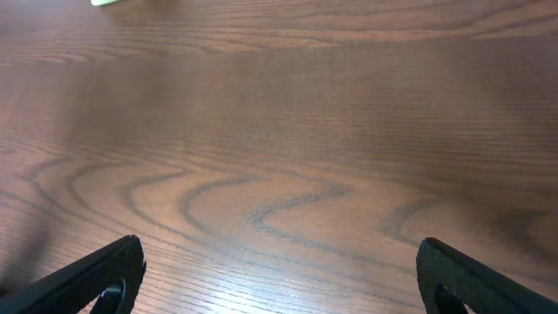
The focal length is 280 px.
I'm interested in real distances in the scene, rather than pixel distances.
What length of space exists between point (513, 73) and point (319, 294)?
11.28 inches

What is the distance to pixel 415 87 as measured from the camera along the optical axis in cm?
30.1

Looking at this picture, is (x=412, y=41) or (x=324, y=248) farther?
(x=412, y=41)

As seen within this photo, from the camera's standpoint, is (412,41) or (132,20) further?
(132,20)

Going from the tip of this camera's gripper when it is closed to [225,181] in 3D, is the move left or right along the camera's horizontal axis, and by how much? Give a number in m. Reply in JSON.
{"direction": "left", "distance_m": 0.060}

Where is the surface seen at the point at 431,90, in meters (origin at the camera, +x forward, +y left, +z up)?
(0.296, -0.163, 0.069)

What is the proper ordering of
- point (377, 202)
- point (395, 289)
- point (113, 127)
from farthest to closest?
point (113, 127) → point (377, 202) → point (395, 289)

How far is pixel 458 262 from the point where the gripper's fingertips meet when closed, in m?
0.053

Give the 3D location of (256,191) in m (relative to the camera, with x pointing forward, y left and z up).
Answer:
(0.319, 0.022, -0.040)

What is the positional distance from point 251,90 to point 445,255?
1.047 feet

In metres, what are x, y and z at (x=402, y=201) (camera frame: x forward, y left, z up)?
(0.270, -0.121, -0.043)

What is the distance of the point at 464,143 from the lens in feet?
0.883

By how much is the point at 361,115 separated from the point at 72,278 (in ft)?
0.952

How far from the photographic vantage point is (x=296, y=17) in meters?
0.383

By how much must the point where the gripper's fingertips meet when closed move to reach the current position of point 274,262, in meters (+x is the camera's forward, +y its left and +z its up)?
(0.193, 0.002, -0.073)

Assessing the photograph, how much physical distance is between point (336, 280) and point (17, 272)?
43.6cm

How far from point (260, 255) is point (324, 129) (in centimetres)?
15.3

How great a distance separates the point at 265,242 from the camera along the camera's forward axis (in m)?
0.297

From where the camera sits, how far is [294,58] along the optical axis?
362 millimetres

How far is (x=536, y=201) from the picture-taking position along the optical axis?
237 millimetres

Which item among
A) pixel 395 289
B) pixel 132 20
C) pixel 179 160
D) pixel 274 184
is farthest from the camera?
pixel 132 20

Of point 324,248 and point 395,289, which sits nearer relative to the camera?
point 395,289

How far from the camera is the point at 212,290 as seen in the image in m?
0.298

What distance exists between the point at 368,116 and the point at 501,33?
6.30 inches

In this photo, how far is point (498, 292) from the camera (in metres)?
0.062

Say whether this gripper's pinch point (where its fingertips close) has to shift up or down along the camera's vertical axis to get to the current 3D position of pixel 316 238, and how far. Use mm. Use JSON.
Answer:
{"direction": "down", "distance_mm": 48}

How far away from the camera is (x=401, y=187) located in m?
0.274
